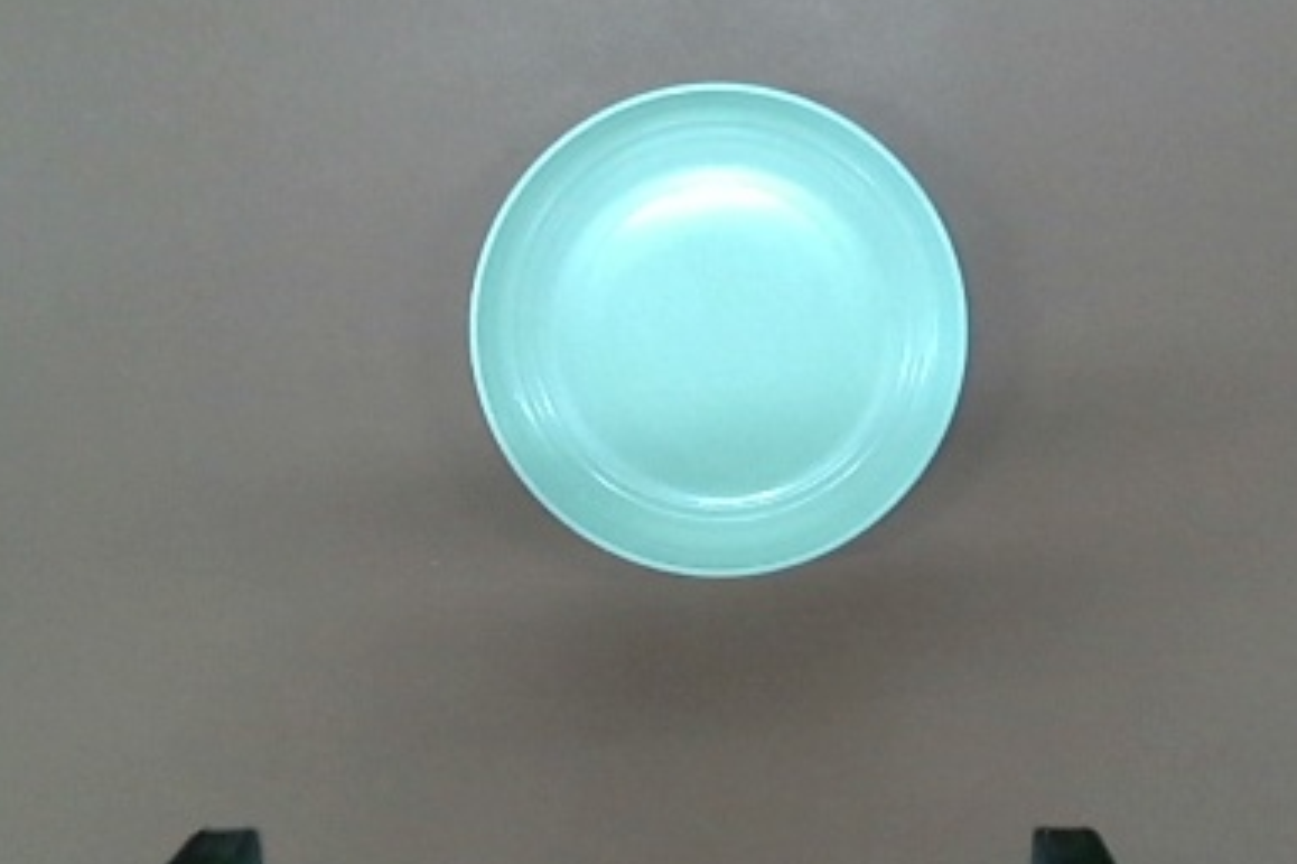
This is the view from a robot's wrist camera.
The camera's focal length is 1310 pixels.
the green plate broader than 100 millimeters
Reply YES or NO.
YES
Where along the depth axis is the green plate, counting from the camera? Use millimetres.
It's about 534 millimeters away.
